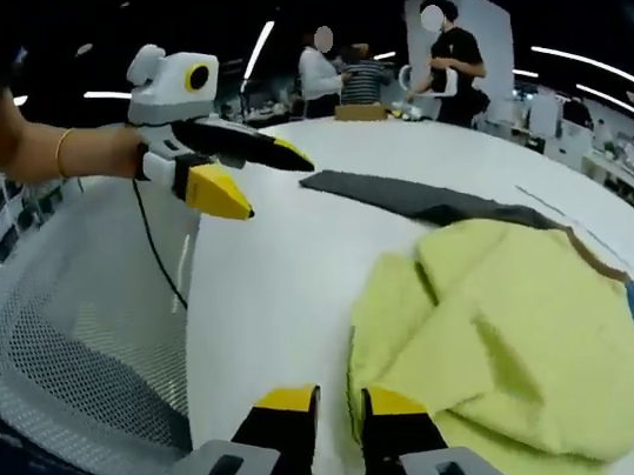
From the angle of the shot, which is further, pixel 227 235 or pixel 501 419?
pixel 227 235

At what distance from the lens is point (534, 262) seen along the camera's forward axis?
0.19 metres

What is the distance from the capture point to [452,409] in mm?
105

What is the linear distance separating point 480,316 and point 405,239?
0.14 meters

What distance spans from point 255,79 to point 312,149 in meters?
5.02

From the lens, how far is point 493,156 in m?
0.55

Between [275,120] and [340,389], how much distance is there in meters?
4.90

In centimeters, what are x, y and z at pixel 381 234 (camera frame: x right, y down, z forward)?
(7.3, -0.4, 27.8)

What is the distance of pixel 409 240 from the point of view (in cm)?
26.0

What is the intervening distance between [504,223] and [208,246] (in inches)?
15.68

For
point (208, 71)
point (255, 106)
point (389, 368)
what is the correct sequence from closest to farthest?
point (389, 368) → point (208, 71) → point (255, 106)

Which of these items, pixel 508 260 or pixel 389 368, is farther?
pixel 508 260

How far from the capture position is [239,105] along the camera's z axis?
4.64 metres

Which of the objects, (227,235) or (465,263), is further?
(227,235)

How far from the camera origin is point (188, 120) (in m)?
0.19

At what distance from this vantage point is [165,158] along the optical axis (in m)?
0.14

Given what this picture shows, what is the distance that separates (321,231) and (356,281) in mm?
101

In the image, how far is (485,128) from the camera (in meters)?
2.09

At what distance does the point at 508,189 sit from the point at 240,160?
434mm

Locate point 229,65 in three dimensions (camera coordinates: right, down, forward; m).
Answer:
(-1.901, -3.759, 4.197)

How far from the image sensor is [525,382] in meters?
0.10

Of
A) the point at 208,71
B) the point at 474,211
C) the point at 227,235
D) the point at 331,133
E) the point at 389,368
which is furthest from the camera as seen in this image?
the point at 331,133

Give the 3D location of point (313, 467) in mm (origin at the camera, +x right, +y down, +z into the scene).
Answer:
(-5, 129, 96)
